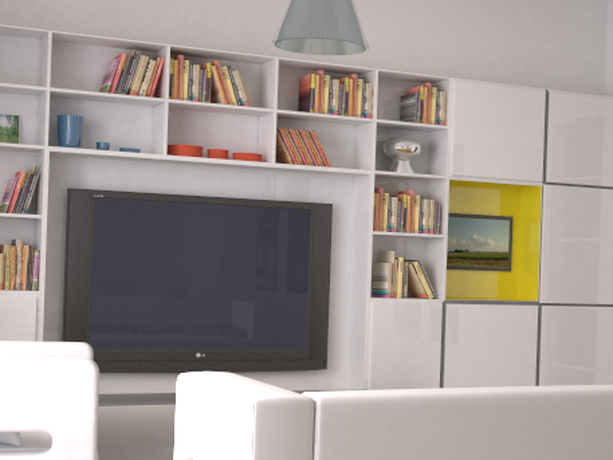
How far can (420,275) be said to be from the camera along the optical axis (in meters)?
7.76

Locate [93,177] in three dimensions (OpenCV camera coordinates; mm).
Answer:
(-1254, -307, 7257)

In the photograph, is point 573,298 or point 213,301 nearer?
point 213,301

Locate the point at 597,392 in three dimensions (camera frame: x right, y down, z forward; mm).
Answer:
(919, 514, 3680)

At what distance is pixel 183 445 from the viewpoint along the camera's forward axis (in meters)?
3.89

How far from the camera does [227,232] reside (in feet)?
24.5

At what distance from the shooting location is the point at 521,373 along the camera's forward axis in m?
7.96

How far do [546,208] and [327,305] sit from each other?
65.6 inches

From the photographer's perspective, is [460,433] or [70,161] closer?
[460,433]

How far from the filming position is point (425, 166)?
805 cm

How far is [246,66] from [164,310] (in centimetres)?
162

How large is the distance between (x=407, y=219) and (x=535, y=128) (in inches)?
44.7

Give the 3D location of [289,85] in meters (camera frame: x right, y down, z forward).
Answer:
(-0.11, -0.93, 7.71)

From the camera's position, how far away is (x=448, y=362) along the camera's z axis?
7754 millimetres

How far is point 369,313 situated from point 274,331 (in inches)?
24.1

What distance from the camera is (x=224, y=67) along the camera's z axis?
732 centimetres

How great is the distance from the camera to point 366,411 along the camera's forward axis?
11.1 ft

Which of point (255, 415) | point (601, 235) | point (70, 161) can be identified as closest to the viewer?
point (255, 415)

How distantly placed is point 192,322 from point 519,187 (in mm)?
2492

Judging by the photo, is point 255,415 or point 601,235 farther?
point 601,235

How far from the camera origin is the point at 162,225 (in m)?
7.32

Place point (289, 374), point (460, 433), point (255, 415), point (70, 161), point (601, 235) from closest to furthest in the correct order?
1. point (255, 415)
2. point (460, 433)
3. point (70, 161)
4. point (289, 374)
5. point (601, 235)

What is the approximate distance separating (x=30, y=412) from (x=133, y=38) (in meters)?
3.56
